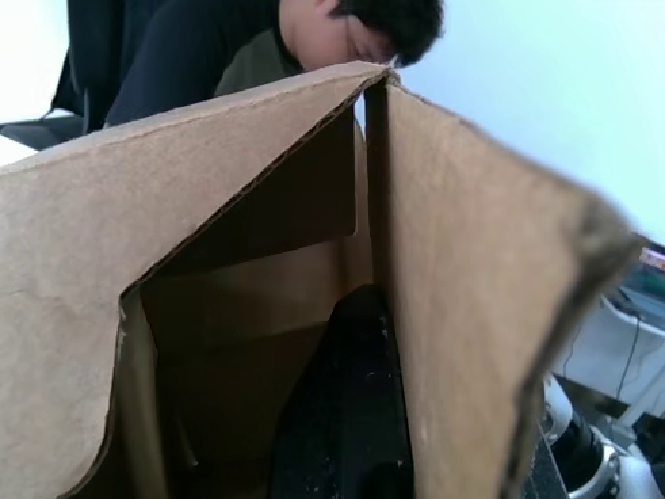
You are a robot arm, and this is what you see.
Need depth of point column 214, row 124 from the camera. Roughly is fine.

6 cm

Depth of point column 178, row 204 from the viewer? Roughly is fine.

6 cm

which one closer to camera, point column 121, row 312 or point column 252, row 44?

point column 121, row 312

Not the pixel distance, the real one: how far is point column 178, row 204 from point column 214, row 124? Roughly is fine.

1 cm

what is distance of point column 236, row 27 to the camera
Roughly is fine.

91 cm

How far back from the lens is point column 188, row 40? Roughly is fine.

89 cm

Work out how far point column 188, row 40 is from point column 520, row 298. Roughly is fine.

95 cm

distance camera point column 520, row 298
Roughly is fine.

6 cm

